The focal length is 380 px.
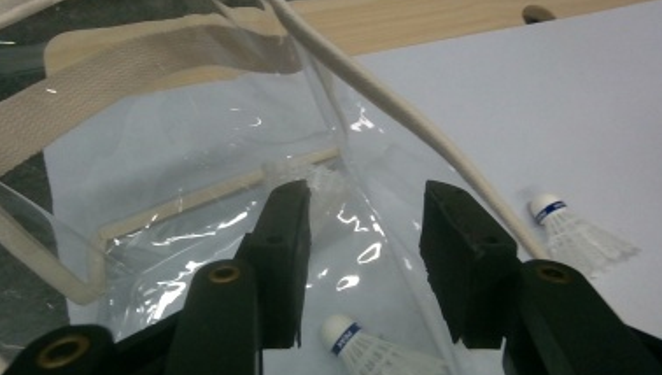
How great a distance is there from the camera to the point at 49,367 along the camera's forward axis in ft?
0.17

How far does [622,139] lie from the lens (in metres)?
0.40

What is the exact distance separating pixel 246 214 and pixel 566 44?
1.359 feet

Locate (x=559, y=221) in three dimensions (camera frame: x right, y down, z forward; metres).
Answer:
(0.190, 0.028, 0.314)

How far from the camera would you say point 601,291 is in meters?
0.33

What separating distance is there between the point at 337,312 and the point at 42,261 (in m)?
0.18

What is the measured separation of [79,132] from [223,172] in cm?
11.7

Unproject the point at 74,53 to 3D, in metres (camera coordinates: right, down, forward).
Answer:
(-0.236, -0.123, 0.343)

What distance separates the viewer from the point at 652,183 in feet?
1.26

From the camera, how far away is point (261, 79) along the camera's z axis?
0.34 metres

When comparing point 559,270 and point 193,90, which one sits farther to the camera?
point 193,90

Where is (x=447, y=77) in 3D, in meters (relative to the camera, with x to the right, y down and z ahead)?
(0.118, -0.111, 0.386)

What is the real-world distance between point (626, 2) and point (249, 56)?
593mm

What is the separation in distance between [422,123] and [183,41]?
5.95 inches

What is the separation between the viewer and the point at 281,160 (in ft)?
1.03

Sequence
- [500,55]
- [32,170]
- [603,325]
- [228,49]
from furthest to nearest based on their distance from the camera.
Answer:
[500,55] → [32,170] → [228,49] → [603,325]

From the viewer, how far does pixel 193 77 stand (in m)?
0.33

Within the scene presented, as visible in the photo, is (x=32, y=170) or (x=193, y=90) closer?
(x=32, y=170)

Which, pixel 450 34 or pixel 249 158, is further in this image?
pixel 450 34

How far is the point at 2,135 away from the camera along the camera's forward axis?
0.17 m

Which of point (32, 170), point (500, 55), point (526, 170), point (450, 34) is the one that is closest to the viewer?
point (32, 170)

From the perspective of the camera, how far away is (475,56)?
15.91 inches
